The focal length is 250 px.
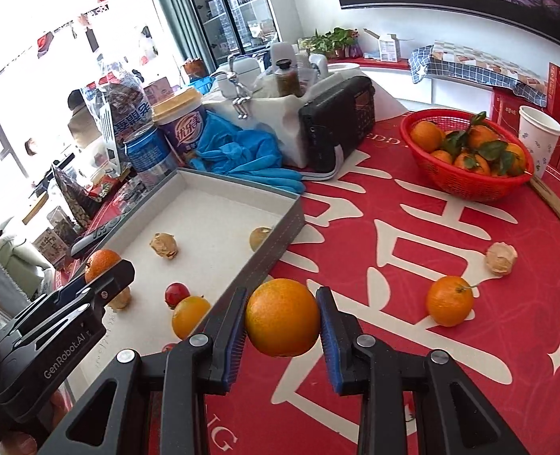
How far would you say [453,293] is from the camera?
12.5cm

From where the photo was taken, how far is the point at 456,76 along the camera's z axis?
88.7 centimetres

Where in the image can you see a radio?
(337, 125)

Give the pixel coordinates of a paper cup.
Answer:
(539, 135)

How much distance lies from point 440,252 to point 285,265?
0.138 m

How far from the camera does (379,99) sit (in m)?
0.345

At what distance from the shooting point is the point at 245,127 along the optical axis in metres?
0.306

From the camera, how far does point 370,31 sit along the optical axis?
1.200m

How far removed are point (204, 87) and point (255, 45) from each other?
0.578m

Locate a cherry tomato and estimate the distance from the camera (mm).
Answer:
(177, 293), 191 mm

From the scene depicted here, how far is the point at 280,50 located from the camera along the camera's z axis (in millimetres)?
229

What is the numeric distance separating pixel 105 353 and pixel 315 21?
2.209 m

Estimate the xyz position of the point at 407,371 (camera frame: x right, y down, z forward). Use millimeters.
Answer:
(42, 47, 63)

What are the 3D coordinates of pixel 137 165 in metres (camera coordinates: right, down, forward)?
(-0.200, -0.087, 0.297)

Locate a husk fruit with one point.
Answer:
(501,258)

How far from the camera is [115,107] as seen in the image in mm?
363

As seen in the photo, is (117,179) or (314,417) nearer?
(314,417)

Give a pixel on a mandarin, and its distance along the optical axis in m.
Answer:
[450,300], 0.125 m

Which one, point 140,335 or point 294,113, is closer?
point 140,335

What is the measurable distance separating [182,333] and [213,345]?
0.337 feet

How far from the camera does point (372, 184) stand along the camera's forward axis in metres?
0.260

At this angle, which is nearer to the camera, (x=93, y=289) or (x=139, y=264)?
(x=93, y=289)
